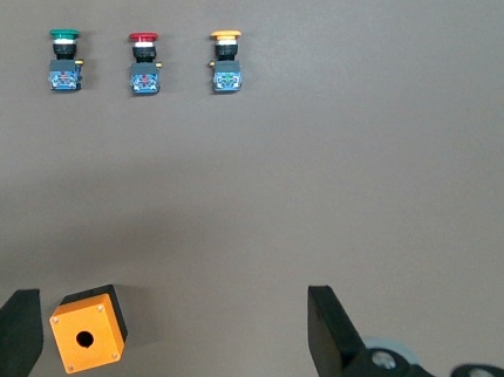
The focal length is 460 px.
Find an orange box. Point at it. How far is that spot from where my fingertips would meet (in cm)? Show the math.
Where the fingertips would meet: pixel (174, 295), depth ≈ 16.4 cm
Orange box: pixel (88, 324), depth ≈ 57.6 cm
Forward = object depth - fingertip depth = 57.6 - 16.4 = 41.2 cm
Right of the fingertips ≈ -13.7 cm
Down from the fingertips ≈ 18.8 cm
Distance = sqrt(forward^2 + right^2 + down^2) = sqrt(41.2^2 + (-13.7)^2 + 18.8^2) = 47.3 cm
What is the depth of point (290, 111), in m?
0.613
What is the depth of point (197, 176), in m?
0.621
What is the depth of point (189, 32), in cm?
60.6
